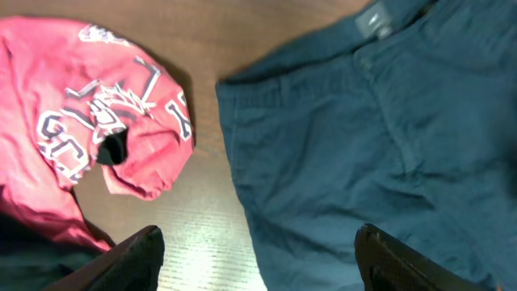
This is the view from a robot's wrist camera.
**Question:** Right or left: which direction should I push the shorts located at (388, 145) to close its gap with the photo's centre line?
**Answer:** Left

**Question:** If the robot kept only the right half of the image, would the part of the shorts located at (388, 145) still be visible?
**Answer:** Yes

